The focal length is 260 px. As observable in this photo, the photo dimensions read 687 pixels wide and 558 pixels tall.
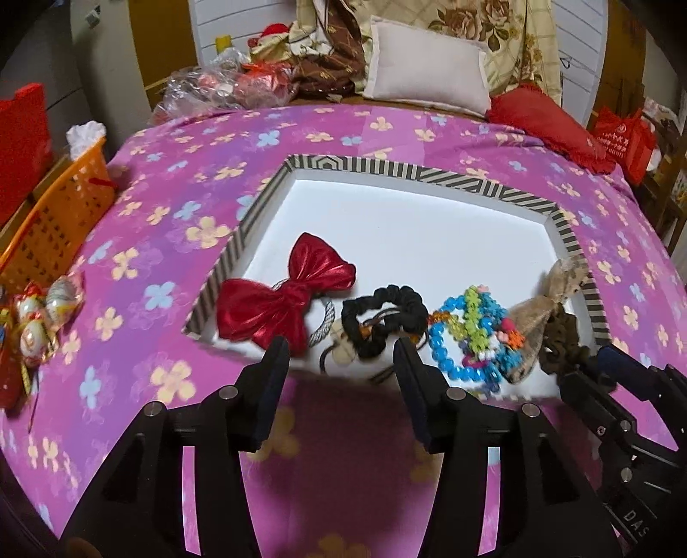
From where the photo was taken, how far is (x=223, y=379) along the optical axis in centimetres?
16.7

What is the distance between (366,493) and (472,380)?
10.3cm

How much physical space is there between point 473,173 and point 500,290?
0.210 m

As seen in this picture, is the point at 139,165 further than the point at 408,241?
Yes

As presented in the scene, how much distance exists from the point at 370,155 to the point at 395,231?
0.144 meters

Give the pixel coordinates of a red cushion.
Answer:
(545, 116)

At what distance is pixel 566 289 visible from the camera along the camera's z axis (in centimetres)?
16.2

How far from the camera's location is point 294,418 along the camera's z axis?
152 millimetres

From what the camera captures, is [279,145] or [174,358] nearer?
[174,358]

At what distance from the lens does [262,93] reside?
0.572 meters

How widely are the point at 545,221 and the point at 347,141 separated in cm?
31.1

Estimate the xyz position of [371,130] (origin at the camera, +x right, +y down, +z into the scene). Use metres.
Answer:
(0.054, -0.258, 0.401)

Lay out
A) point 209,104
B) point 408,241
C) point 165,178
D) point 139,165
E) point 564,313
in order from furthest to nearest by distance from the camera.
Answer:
1. point 209,104
2. point 139,165
3. point 165,178
4. point 408,241
5. point 564,313

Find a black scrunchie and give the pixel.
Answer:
(387,320)

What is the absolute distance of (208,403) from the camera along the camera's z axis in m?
0.070

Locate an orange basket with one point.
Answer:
(47, 223)

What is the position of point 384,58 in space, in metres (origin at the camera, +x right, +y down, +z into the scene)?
(0.138, -0.690, 0.594)

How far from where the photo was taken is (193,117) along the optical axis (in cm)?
50.9

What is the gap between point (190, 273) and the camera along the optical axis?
225 millimetres

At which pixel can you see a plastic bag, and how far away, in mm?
[206,86], 576 mm

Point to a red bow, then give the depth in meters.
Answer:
[284,301], 0.176 meters

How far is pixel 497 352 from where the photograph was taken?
153mm

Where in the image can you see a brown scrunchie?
[561,339]
